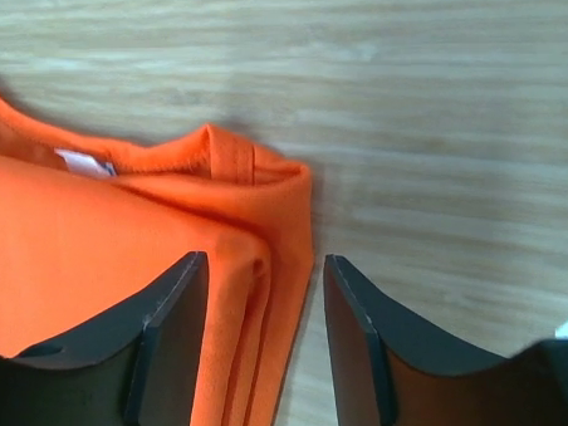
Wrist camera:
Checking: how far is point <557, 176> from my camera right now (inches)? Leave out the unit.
5.2
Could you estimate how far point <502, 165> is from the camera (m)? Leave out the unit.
0.139
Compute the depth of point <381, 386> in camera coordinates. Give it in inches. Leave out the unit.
2.9
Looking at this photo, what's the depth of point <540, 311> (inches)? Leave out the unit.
5.4
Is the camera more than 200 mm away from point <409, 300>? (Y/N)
N.
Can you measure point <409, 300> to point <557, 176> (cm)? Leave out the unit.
5.5
